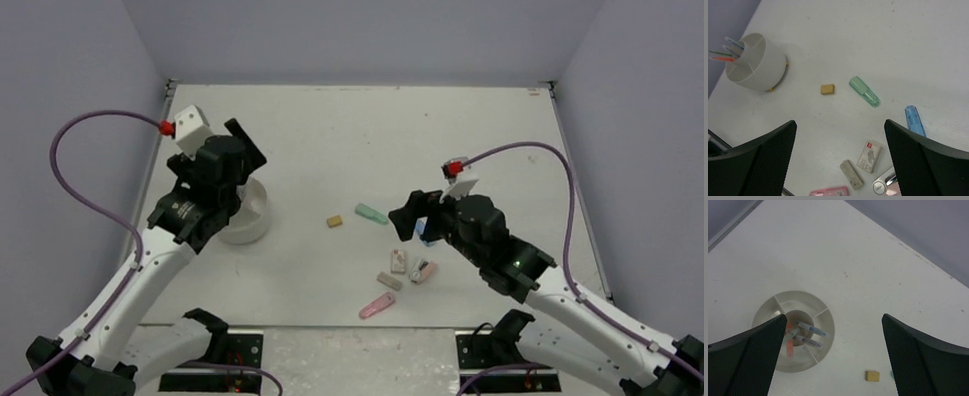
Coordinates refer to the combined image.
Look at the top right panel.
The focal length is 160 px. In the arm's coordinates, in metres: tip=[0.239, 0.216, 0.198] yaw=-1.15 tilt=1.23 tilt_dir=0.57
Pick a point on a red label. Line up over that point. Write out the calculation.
Red label: at (869, 145)
Spot straight below the gripper: (880, 137)
Offset right in the picture ≈ -0.018 m
Offset up in the picture ≈ -0.014 m
Picture right, in the arm's axes = (cos(yaw), sin(yaw)) = (cos(-1.15), sin(-1.15)) = (0.408, -0.913)
Picture up, in the arm's axes = (-sin(yaw), cos(yaw)) = (0.913, 0.408)
Move = offset right × picture right + offset up × picture up = -0.018 × (0.408, -0.913) + (-0.014) × (0.913, 0.408) = (-0.020, 0.011) m
Goal = tip + move = (0.239, 0.216) + (-0.020, 0.011) = (0.219, 0.227) m
Distance to move = √((-0.020)² + 0.011²) = 0.023 m
Lined up before moving (within 0.02 m)? 0.023 ≥ 0.02, so no
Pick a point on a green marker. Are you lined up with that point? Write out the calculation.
Green marker: at (864, 91)
Spot straight below the gripper: (880, 137)
Offset right in the picture ≈ -0.024 m
Offset up in the picture ≈ 0.097 m
Picture right, in the arm's axes = (cos(yaw), sin(yaw)) = (cos(-1.15), sin(-1.15)) = (0.408, -0.913)
Picture up, in the arm's axes = (-sin(yaw), cos(yaw)) = (0.913, 0.408)
Move = offset right × picture right + offset up × picture up = -0.024 × (0.408, -0.913) + 0.097 × (0.913, 0.408) = (0.079, 0.061) m
Goal = tip + move = (0.239, 0.216) + (0.079, 0.061) = (0.318, 0.277) m
Distance to move = √(0.079² + 0.061²) = 0.100 m
Lined up (within 0.02 m)? 0.100 ≥ 0.02, so no
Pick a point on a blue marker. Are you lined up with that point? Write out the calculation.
Blue marker: at (915, 119)
Spot straight below the gripper: (880, 137)
Offset right in the picture ≈ 0.068 m
Offset up in the picture ≈ 0.029 m
Picture right, in the arm's axes = (cos(yaw), sin(yaw)) = (cos(-1.15), sin(-1.15)) = (0.408, -0.913)
Picture up, in the arm's axes = (-sin(yaw), cos(yaw)) = (0.913, 0.408)
Move = offset right × picture right + offset up × picture up = 0.068 × (0.408, -0.913) + 0.029 × (0.913, 0.408) = (0.054, -0.050) m
Goal = tip + move = (0.239, 0.216) + (0.054, -0.050) = (0.293, 0.166) m
Distance to move = √(0.054² + (-0.050)²) = 0.074 m
Lined up (within 0.02 m)? 0.074 ≥ 0.02, so no
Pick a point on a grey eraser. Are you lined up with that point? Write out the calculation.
Grey eraser: at (851, 175)
Spot straight below the gripper: (880, 137)
Offset right in the picture ≈ -0.058 m
Offset up in the picture ≈ -0.069 m
Picture right, in the arm's axes = (cos(yaw), sin(yaw)) = (cos(-1.15), sin(-1.15)) = (0.408, -0.913)
Picture up, in the arm's axes = (-sin(yaw), cos(yaw)) = (0.913, 0.408)
Move = offset right × picture right + offset up × picture up = -0.058 × (0.408, -0.913) + (-0.069) × (0.913, 0.408) = (-0.087, 0.025) m
Goal = tip + move = (0.239, 0.216) + (-0.087, 0.025) = (0.152, 0.241) m
Distance to move = √((-0.087)² + 0.025²) = 0.091 m
Lined up (within 0.02 m)? 0.091 ≥ 0.02, so no
